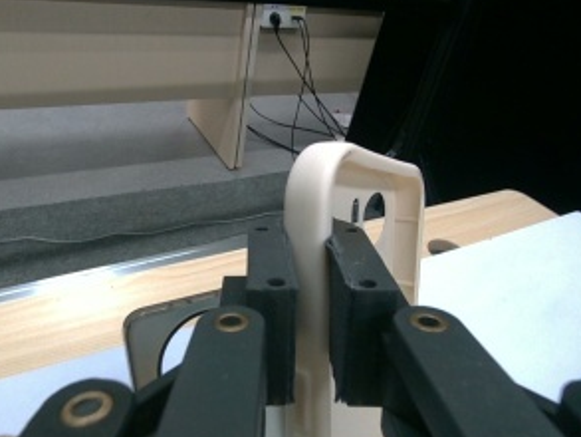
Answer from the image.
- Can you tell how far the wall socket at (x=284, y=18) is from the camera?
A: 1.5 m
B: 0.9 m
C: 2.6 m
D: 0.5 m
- A
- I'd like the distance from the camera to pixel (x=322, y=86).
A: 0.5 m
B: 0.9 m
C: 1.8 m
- C
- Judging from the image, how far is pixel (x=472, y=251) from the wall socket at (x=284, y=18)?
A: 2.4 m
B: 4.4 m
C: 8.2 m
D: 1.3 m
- D
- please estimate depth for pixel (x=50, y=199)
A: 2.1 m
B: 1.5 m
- B
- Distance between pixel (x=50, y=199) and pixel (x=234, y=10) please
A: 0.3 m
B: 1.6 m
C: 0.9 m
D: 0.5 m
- C
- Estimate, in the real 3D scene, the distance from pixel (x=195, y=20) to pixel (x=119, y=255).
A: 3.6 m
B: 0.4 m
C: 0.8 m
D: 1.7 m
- C
